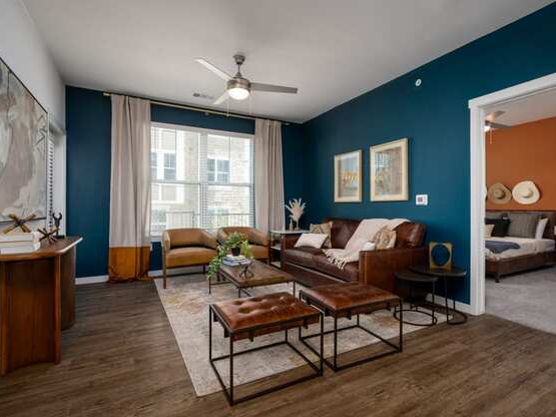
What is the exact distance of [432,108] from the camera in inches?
140

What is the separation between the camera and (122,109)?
479 cm

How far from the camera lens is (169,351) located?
2409mm

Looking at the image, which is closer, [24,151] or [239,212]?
[24,151]

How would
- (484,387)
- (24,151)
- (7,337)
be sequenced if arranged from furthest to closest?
(24,151), (7,337), (484,387)

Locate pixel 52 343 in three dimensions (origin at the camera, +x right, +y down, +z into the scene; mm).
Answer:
(-1642, 986, 2285)

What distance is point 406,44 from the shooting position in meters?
3.19

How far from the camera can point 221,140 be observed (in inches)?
223

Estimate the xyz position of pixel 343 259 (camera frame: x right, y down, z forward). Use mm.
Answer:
(770, 593, 3489)

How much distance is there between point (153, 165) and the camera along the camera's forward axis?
16.9 feet

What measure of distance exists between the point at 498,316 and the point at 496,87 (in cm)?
230

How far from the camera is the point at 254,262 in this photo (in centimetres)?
395

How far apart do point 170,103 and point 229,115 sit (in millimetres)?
1027

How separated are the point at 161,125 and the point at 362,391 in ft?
15.9

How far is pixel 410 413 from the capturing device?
5.24 ft

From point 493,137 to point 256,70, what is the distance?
565cm

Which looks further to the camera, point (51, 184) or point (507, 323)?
point (51, 184)

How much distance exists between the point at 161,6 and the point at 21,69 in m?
1.30

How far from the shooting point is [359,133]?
482 centimetres

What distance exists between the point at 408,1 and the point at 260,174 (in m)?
3.76

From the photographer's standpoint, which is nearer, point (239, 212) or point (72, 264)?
point (72, 264)

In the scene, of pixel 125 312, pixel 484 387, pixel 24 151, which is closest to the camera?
pixel 484 387

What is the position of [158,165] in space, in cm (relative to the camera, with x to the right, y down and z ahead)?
(-200, -72, 519)
